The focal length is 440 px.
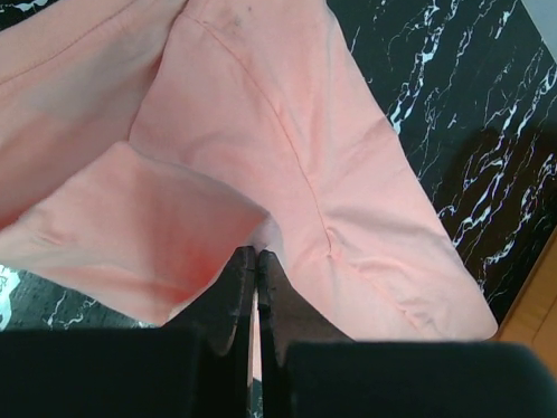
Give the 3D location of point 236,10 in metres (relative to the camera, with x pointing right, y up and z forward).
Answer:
(-0.025, 0.117, 0.253)

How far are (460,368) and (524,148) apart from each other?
1.887 feet

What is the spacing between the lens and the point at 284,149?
1.005ft

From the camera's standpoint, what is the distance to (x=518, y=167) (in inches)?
21.13

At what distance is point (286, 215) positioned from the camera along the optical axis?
32.6 centimetres

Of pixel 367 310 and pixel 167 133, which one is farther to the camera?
pixel 367 310

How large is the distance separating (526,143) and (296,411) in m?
0.584

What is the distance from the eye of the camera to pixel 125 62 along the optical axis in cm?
23.2

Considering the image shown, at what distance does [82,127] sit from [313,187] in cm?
17.2

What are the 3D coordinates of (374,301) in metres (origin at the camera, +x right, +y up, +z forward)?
(0.096, -0.093, 0.443)

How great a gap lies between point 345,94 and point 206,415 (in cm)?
29.9

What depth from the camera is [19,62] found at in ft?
0.665

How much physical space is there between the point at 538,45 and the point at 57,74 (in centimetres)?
47.4

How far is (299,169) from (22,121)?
0.180 meters

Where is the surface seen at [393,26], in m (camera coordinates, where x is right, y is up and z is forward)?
(0.089, 0.143, 0.340)

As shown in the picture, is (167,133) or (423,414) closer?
(423,414)

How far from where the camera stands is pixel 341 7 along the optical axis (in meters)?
0.306

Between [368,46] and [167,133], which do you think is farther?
[368,46]

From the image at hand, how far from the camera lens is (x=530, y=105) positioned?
1.644 feet

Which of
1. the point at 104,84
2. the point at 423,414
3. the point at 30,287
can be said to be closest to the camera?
the point at 423,414

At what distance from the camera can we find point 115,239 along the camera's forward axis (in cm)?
23.6

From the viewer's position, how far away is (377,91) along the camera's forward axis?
1.169 feet

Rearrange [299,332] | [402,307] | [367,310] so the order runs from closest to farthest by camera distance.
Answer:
[299,332] < [367,310] < [402,307]
